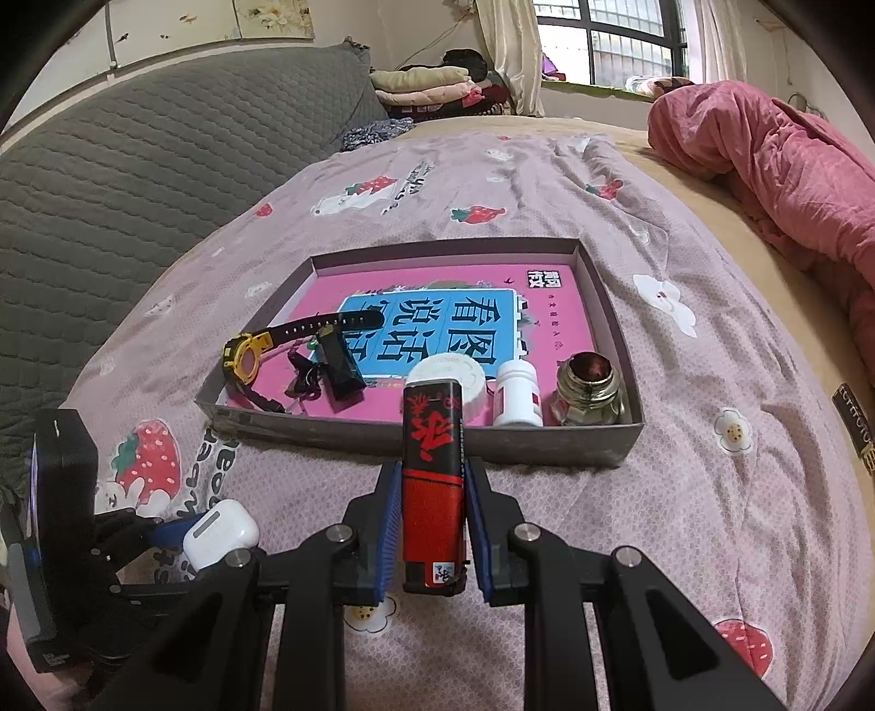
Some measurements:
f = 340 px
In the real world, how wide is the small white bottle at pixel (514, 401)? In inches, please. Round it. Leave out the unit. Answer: 1
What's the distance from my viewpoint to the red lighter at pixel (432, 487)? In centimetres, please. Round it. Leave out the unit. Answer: 11
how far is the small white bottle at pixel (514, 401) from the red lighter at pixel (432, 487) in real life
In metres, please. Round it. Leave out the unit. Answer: 0.08
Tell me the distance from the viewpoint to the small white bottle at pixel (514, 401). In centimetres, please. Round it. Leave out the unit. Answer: 17
